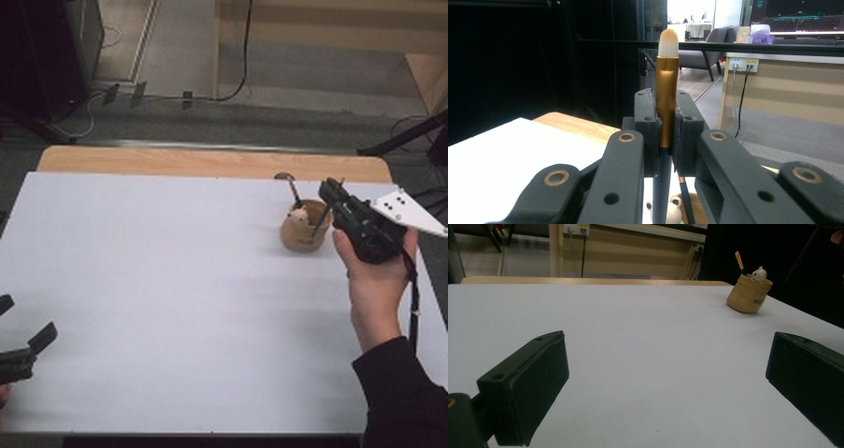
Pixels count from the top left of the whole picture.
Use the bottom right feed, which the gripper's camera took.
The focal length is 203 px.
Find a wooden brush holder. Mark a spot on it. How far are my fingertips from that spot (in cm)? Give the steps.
Where the fingertips would meet: pixel (664, 347), depth ~ 11.2 cm
Wooden brush holder: pixel (749, 294), depth ~ 45.2 cm
Ahead = object depth - fingertip depth = 45.2 - 11.2 = 34.0 cm
Right of the fingertips ~ 22.3 cm
Down from the fingertips ~ -9.9 cm
Straight-line distance = sqrt(ahead**2 + right**2 + down**2) = sqrt(34.0**2 + 22.3**2 + (-9.9)**2) = 41.8 cm
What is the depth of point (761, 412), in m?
0.22
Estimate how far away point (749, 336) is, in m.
0.37
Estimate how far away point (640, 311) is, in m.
0.37
